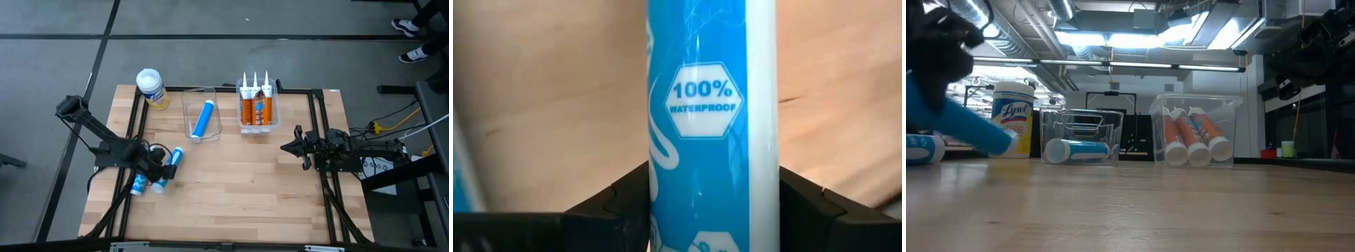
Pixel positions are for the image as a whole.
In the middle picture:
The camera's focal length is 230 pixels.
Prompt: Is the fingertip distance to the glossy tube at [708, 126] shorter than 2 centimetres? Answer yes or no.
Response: no

